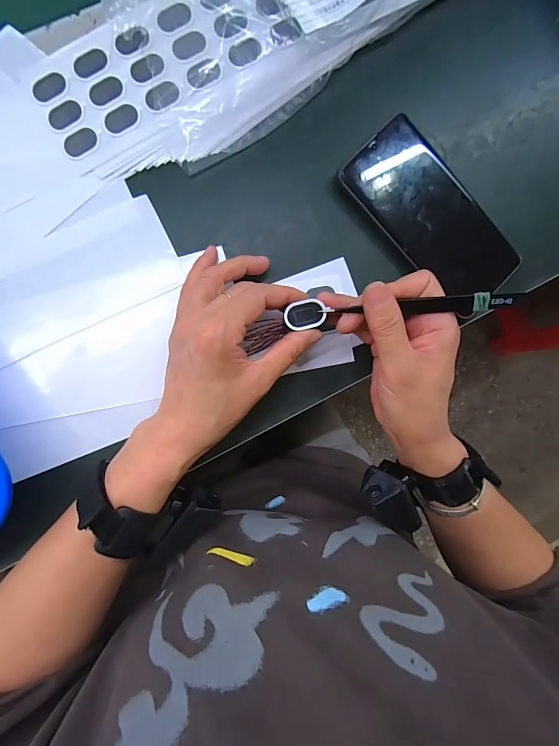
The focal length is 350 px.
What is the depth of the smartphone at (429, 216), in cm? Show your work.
Opposite edges: (367, 143), (496, 290)
True size across the line of sight ~ 16.0 cm
Apparent size = sqrt((496 - 367)**2 + (290 - 143)**2) = 196 px
Distance = focal length * true size / apparent size = 350 * 16.0 / 196 = 28.6 cm
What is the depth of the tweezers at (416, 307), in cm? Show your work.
Opposite edges: (332, 313), (526, 298)
True size across the line of sight ~ 13.1 cm
Apparent size = sqrt((526 - 332)**2 + (313 - 298)**2) = 195 px
Distance = focal length * true size / apparent size = 350 * 13.1 / 195 = 23.5 cm
